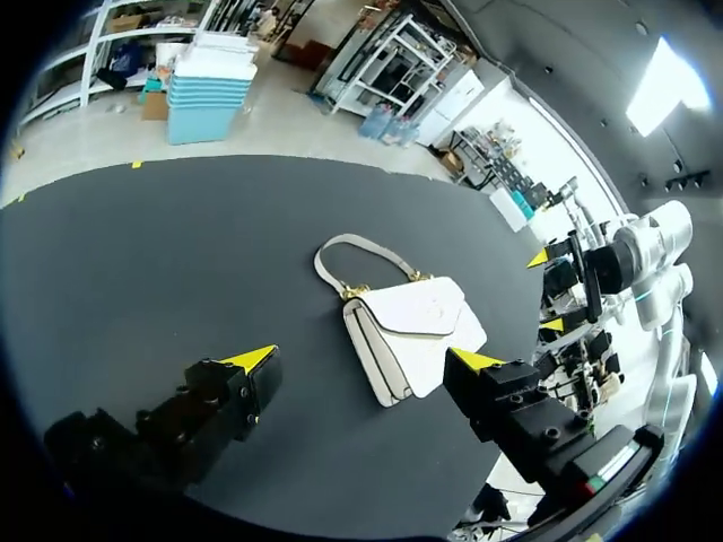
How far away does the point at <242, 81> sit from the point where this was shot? ~1.017 metres.
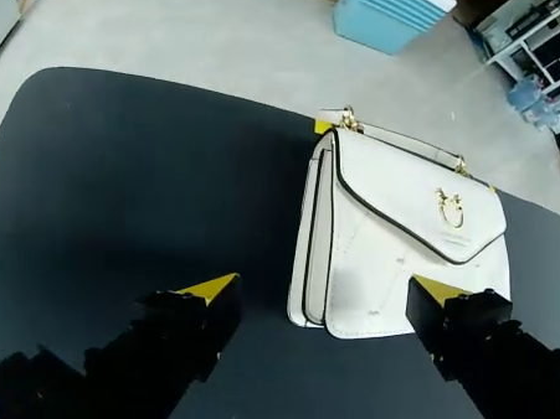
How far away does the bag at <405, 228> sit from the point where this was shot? ~0.146 metres.
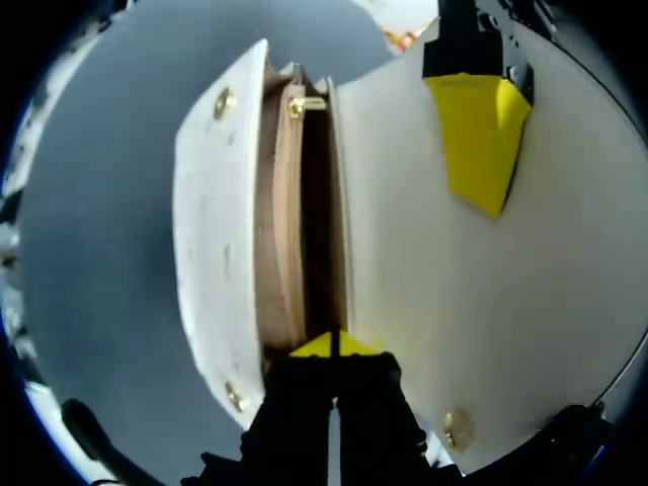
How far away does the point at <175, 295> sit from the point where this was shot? ~0.147 metres.
